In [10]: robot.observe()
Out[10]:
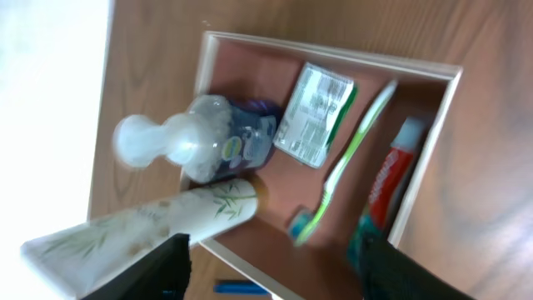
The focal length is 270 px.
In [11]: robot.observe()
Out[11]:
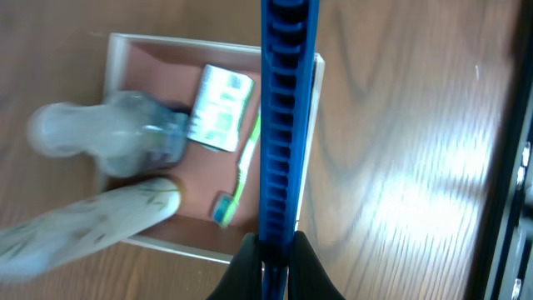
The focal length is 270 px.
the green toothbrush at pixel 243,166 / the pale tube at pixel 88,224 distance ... 17.6 centimeters
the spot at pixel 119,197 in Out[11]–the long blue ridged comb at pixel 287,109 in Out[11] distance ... 22.0 centimeters
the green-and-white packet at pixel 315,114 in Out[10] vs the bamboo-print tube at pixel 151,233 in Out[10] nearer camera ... the bamboo-print tube
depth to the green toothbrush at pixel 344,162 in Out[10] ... 25.9 centimeters
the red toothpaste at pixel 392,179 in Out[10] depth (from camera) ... 22.1 centimeters
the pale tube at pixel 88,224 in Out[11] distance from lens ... 18.2 centimeters
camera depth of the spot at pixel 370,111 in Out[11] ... 31.0 centimeters
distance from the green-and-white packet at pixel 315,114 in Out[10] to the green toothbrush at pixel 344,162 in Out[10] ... 5.3 centimeters
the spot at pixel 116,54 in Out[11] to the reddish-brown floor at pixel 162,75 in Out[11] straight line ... 7.6 centimeters
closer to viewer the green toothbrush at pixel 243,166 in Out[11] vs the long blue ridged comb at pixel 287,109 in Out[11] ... the long blue ridged comb
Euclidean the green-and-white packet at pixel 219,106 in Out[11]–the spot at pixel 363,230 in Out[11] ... 21.9 centimeters
